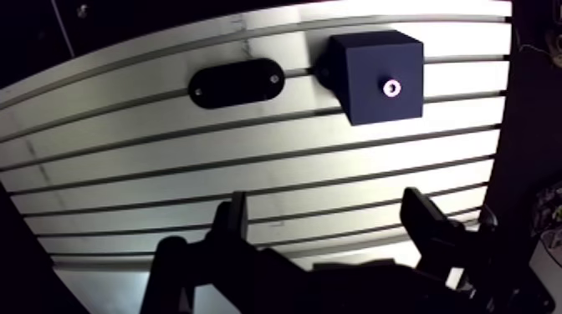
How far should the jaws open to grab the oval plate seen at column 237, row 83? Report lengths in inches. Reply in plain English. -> From the image, the width of the oval plate seen at column 237, row 83 is estimated at 1.8 inches.
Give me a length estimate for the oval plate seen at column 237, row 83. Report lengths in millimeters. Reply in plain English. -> The physical length of the oval plate seen at column 237, row 83 comes to roughly 105 millimeters.
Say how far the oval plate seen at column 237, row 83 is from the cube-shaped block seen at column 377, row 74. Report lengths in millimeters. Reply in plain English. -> The cube-shaped block seen at column 377, row 74 lies at a distance from the oval plate seen at column 237, row 83 of about 144 millimeters.
